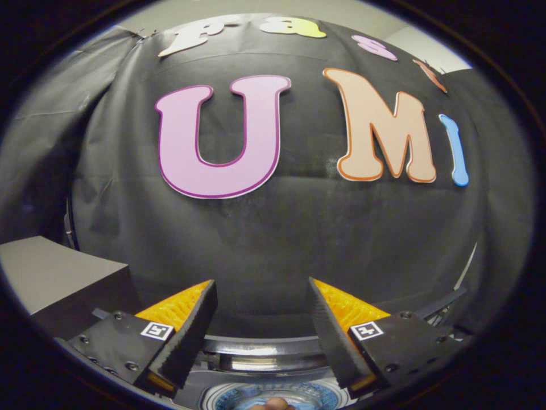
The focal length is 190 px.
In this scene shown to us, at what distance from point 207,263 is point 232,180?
0.216 metres

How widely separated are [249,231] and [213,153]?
0.193 meters

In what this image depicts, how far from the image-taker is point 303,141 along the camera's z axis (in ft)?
1.085

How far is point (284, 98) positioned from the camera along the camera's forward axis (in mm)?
319

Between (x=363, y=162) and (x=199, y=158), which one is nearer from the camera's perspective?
(x=363, y=162)

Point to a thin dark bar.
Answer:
(439, 304)

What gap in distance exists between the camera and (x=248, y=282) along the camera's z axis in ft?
1.236

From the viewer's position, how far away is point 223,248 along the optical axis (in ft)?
1.212

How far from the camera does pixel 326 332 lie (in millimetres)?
80

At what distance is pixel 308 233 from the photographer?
1.176 feet

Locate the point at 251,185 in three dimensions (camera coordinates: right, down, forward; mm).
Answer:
(-40, -41, 346)

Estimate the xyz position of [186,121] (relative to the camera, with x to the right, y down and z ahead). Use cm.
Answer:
(-18.3, -20.9, 33.4)

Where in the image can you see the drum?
(268, 395)

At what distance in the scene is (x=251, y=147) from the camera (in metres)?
0.335

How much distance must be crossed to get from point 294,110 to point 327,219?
25.6 cm

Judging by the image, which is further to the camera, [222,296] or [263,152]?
[222,296]

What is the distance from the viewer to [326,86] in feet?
1.027

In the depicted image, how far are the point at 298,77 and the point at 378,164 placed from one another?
0.271 metres
